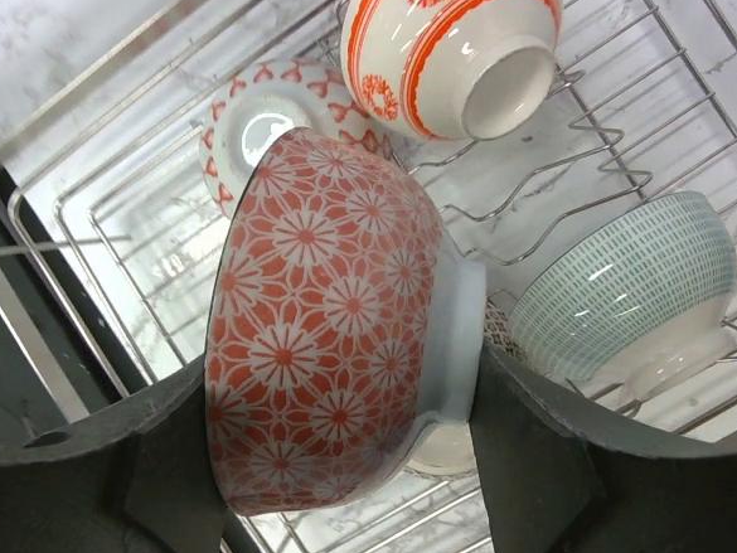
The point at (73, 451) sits 2.6 inches from the camera.
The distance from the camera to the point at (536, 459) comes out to 3.4 inches.
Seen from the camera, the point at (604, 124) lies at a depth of 12.4 inches.
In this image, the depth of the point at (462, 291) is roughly 4.9 inches.
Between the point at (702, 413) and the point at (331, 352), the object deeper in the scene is the point at (702, 413).
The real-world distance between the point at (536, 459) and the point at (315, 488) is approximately 2.0 inches.
